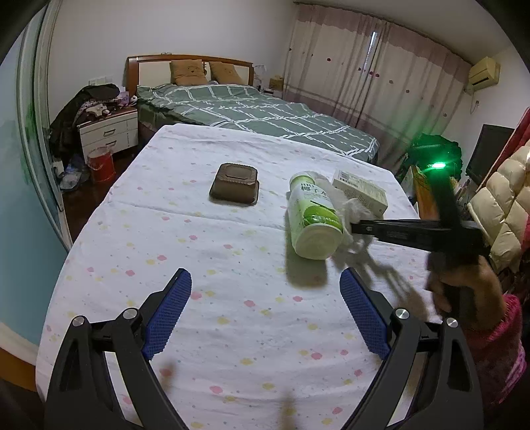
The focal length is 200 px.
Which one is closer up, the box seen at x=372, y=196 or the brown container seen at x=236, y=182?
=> brown container
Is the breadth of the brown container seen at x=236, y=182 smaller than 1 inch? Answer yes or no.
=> no
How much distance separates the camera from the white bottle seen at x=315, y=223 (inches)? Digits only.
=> 8
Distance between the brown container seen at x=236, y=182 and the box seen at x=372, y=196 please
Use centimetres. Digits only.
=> 25
